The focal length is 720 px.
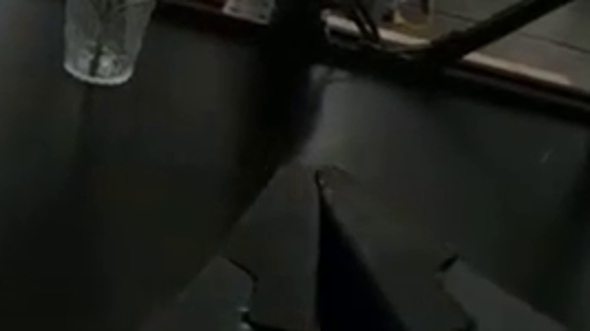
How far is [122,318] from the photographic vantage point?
1.118 feet

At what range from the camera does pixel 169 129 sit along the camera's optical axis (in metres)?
0.521

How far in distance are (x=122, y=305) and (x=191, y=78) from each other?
305 millimetres

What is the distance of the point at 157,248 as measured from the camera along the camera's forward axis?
0.393 metres

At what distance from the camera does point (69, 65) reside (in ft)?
1.834

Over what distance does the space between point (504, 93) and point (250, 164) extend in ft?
1.270

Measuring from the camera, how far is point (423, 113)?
679 mm

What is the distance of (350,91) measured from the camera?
2.252 ft

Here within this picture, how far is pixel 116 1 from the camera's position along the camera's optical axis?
52.6cm

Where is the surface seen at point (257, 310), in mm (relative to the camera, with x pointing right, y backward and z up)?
(-3, -66, -13)

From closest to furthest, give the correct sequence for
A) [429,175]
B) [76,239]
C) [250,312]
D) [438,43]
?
1. [250,312]
2. [76,239]
3. [429,175]
4. [438,43]

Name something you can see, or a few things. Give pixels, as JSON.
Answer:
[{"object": "glass vase", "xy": [109, 23]}]

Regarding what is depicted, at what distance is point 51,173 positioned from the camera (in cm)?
43.2

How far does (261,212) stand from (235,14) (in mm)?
692

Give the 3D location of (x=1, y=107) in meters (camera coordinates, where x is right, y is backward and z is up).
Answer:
(-0.204, -0.484, 0.040)

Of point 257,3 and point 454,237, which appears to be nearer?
point 454,237

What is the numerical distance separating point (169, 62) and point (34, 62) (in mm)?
122

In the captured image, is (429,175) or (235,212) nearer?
(235,212)
